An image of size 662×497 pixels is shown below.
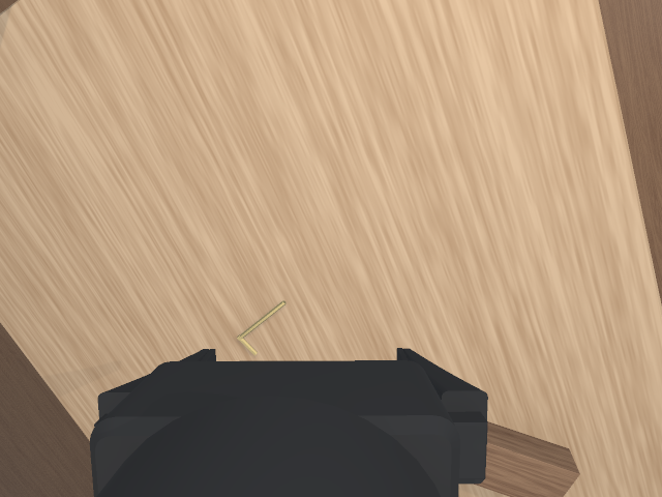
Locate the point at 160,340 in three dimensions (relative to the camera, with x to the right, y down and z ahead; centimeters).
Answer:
(-14.5, 7.8, 34.3)

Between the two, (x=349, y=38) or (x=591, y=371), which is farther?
(x=591, y=371)

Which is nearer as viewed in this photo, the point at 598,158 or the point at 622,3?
the point at 598,158

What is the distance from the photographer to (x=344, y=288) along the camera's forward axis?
0.957 ft

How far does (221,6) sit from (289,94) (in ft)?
0.204

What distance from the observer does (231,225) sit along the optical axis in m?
0.290

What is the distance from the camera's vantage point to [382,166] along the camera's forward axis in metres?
0.254

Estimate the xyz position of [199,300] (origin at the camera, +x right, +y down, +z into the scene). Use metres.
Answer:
(-0.105, 0.042, 0.320)

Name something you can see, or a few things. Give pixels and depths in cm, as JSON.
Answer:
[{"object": "hex key", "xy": [257, 324], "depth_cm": 31.4}, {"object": "block", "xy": [527, 465], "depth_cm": 29.1}]

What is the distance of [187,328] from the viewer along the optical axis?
33.3cm

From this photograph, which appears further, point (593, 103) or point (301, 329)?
point (301, 329)

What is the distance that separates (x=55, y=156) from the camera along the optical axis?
0.296 meters

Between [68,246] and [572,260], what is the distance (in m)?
0.372

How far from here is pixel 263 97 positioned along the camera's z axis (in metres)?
0.253

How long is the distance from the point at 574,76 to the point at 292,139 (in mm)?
164

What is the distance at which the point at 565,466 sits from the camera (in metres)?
0.289

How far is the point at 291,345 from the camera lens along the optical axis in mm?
320

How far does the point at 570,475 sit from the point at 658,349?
10.8cm
